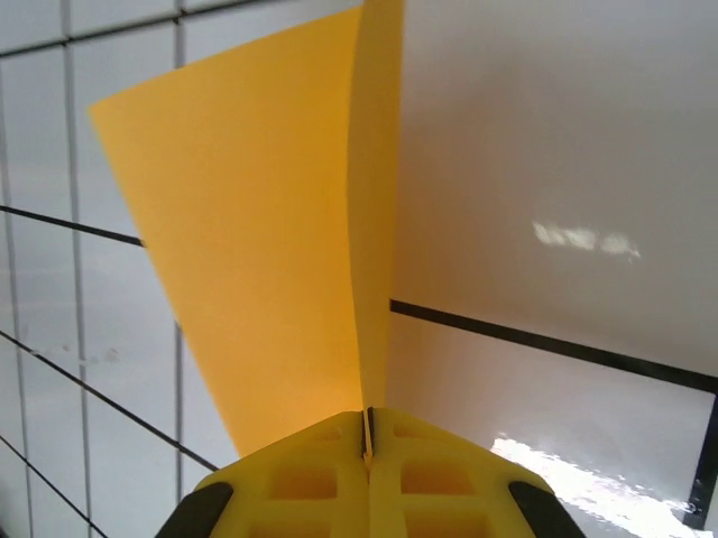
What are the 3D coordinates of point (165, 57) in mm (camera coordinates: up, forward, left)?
(95, 192, 84)

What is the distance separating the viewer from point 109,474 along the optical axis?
0.890ft

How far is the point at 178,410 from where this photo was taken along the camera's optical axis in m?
0.219

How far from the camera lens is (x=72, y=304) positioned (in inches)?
10.69

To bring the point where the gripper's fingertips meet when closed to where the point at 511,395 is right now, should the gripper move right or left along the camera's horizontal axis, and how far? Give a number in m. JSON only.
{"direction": "right", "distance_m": 0.041}

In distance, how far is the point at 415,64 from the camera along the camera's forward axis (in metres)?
0.129

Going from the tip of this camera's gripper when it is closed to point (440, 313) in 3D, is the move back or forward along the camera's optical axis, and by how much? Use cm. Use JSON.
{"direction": "forward", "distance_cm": 4.1}

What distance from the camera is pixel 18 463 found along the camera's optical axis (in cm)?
36.1

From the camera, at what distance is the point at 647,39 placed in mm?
98

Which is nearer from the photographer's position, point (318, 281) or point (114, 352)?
point (318, 281)

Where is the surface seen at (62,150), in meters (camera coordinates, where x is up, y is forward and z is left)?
(0.072, 0.255, 0.172)

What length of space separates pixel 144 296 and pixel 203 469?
3.57 inches

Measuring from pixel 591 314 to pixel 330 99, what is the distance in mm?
82

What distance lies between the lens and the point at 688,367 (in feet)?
0.331

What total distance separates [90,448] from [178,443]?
0.342 ft

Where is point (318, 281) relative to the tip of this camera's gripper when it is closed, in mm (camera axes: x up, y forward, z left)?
(32, 17, 12)

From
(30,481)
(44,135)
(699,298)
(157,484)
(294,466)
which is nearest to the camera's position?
(294,466)

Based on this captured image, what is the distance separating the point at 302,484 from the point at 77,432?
11.41 inches

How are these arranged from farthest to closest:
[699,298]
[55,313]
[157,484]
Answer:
[55,313]
[157,484]
[699,298]

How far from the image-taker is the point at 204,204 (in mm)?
104

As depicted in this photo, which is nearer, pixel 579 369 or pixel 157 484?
pixel 579 369

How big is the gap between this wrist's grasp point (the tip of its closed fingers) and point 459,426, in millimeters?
52

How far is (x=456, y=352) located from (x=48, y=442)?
33.1 cm

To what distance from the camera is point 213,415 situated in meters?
0.204

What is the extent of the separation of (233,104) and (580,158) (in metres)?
0.083

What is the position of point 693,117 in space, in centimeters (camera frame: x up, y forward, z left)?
(3.4, 9.5, -7.3)

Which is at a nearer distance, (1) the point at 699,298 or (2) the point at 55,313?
(1) the point at 699,298
